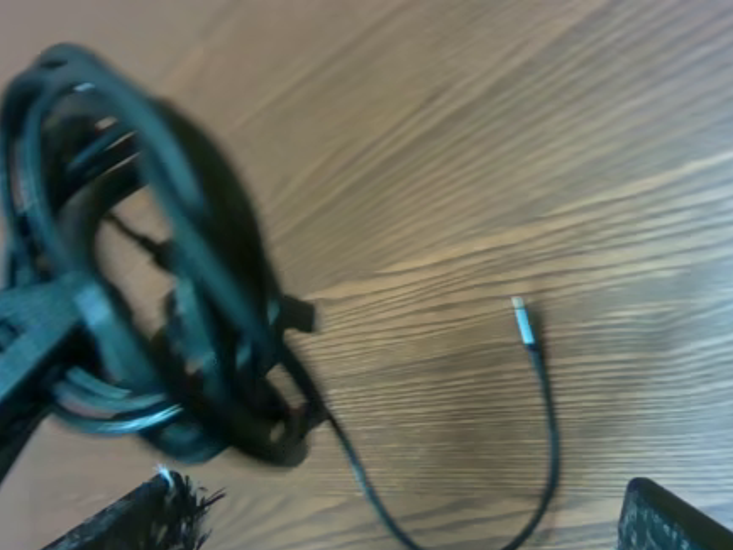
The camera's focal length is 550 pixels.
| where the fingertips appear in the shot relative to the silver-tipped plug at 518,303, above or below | below |
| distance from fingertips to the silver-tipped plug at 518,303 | 0.250 m |
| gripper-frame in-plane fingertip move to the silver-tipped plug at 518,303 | 0.061 m right, 0.069 m down |
